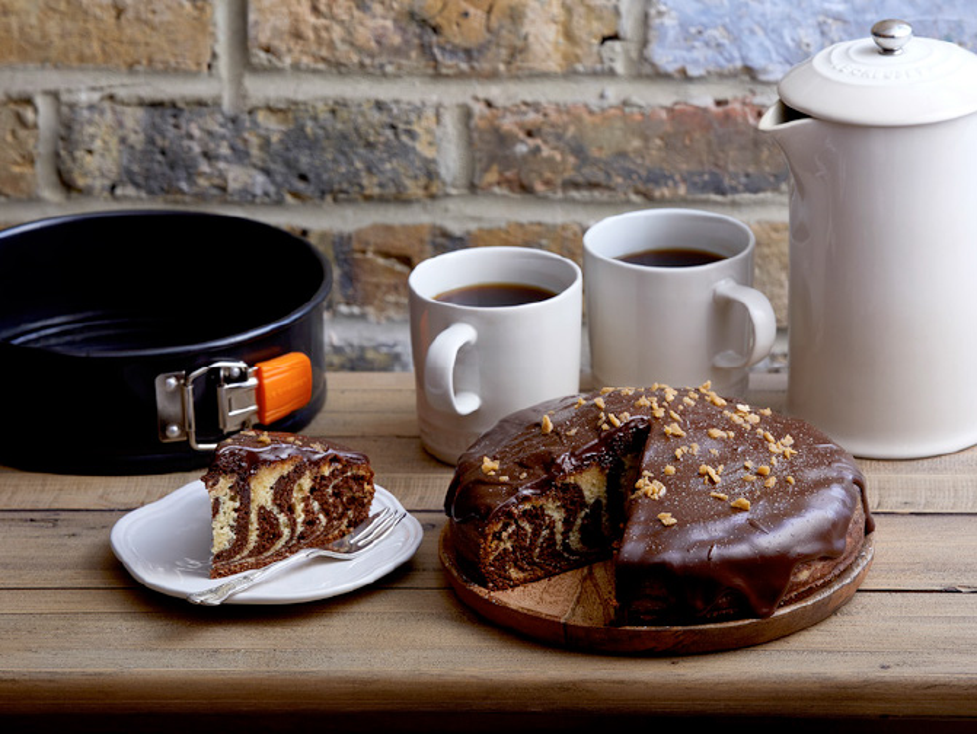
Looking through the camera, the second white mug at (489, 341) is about 105.5 cm away.
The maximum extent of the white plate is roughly 14.4 cm.
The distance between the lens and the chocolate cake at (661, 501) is 93.8 cm.
